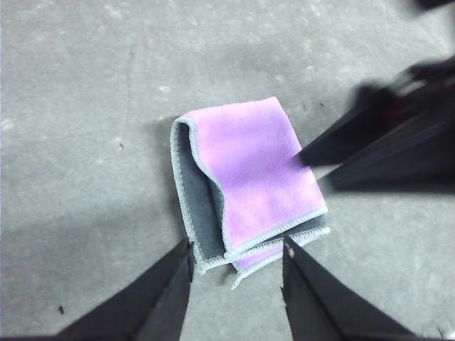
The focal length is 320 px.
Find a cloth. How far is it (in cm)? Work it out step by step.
Pixel: (245, 192)
Edge pixels: (221, 106), (269, 261)
Apparent size = √((269 - 221)² + (261 - 106)²) = 162 px
Physical size ≈ 13.4 cm
Distance from the camera = focal length · physical size / apparent size = 320 · 13.4 / 162 = 26.5 cm
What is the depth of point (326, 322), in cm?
7.8
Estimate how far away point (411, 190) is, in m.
0.151
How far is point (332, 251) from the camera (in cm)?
30.1
